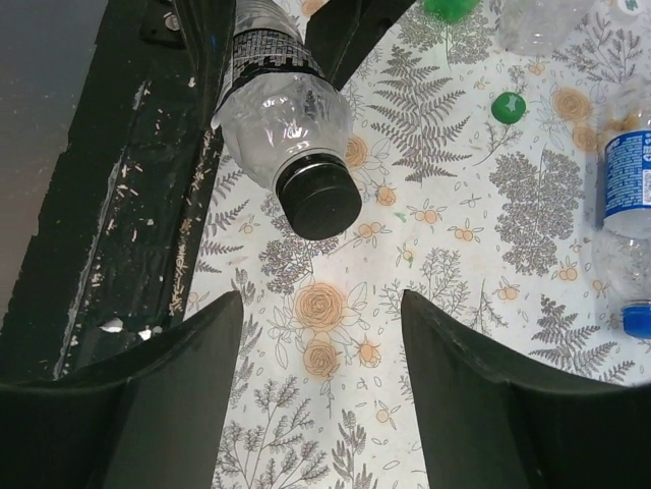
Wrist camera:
1. After rotating the picture a whole turn, is the small black round plastic cap at x=317, y=193 on the right or left of the green bottle at x=451, y=15?
1. right 2. left
2. left
2. Ranking the objects by how close they appear to the image's bottom edge, closest first, does the green bottle at x=451, y=15 rank above the small black round plastic cap at x=317, y=193?
1. no 2. yes
1. no
3. If some code reports x(the green bottle at x=451, y=15) < x(the small black round plastic cap at x=317, y=193) for this photo, which way across the image, right or left, does its x-axis run?
1. left 2. right
1. left
